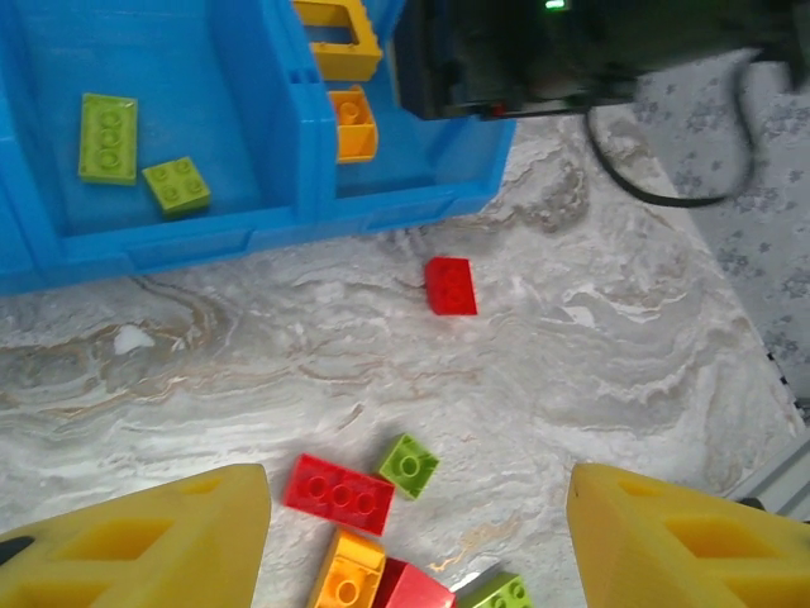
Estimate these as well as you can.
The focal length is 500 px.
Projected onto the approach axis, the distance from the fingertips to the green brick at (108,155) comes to 265 mm.
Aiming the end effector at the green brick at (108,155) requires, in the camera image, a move up.
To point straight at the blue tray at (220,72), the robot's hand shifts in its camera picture up.
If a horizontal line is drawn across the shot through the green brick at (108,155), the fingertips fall below it.
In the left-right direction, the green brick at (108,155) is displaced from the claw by 205 mm left.
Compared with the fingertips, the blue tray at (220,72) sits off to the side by 157 mm left.
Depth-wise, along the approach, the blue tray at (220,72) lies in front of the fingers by 362 mm.
